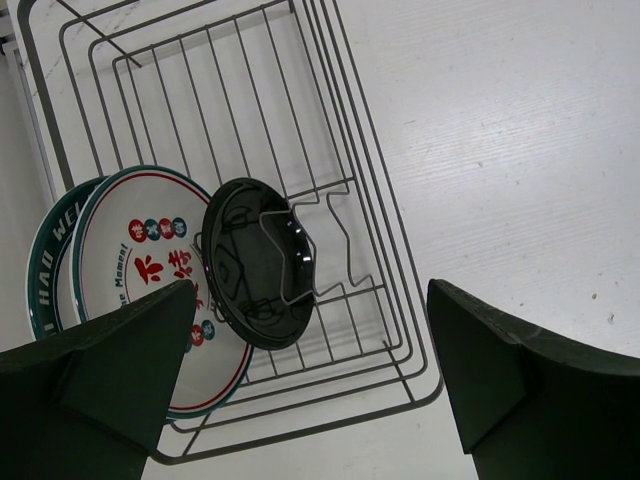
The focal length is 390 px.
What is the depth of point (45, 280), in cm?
24.0
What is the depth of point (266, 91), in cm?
40.7
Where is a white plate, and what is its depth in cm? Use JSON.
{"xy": [138, 224], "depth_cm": 30.1}
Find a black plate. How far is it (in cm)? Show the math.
Location: (245, 199)
Opposite edges: (239, 179), (277, 348)
Apparent span = √((277 - 239)² + (348 - 179)²) = 173 px
Real span ≈ 14.3 cm
Distance from the camera = focal length × real span / apparent span = 390 × 14.3 / 173 = 32.2 cm
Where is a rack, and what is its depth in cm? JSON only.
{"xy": [216, 90], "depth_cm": 41.1}
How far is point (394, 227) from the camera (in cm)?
40.1
